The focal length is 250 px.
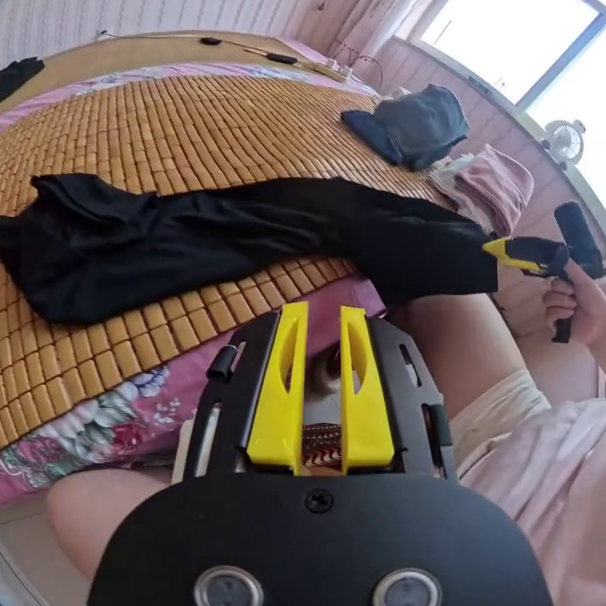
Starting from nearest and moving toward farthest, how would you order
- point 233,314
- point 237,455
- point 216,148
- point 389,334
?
1. point 237,455
2. point 389,334
3. point 233,314
4. point 216,148

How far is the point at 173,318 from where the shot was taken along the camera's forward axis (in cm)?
27.1

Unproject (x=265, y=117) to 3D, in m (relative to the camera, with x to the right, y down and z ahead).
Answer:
(-0.106, -0.468, 0.536)

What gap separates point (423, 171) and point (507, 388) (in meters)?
0.69

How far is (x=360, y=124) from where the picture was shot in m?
0.62

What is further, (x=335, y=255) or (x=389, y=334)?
(x=335, y=255)

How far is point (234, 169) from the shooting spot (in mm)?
410

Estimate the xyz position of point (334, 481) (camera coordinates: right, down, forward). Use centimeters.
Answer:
(0.6, 4.1, 4.9)

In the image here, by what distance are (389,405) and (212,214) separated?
347 millimetres

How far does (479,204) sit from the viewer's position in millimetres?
565

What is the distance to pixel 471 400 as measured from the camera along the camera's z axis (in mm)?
288

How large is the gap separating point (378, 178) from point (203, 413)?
24.74 inches

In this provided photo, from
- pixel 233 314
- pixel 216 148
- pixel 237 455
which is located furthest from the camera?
pixel 216 148

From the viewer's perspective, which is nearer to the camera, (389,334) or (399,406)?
(399,406)

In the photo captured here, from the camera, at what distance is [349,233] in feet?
1.16

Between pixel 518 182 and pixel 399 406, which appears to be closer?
pixel 399 406

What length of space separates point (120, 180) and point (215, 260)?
0.24 metres

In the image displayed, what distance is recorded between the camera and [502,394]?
259 mm

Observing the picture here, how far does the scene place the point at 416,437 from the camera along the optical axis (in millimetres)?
61

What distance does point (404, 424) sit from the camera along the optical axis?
6.5 centimetres

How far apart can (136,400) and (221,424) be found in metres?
0.22

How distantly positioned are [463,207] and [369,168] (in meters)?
0.30

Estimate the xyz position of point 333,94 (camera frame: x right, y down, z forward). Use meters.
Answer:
(0.098, -0.827, 0.790)
